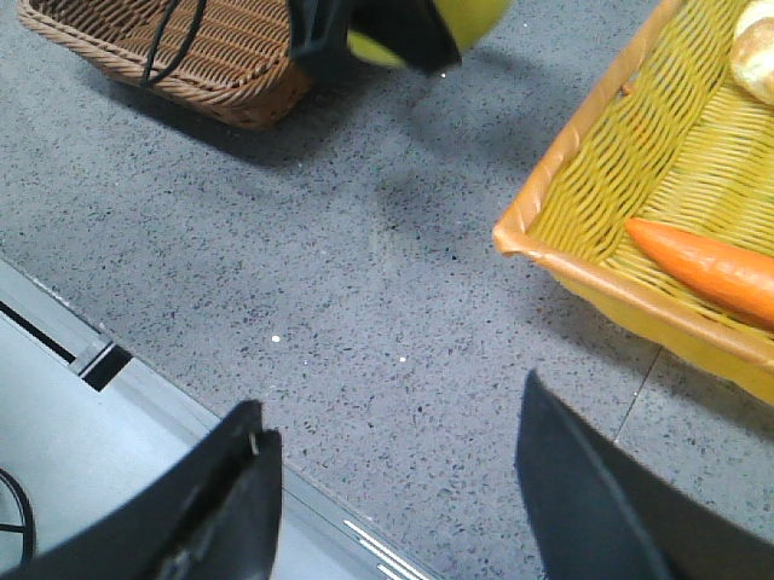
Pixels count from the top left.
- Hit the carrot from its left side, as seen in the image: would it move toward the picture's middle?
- No
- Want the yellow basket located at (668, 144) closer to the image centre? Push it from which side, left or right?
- Right
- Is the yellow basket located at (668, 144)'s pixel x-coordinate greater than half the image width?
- Yes
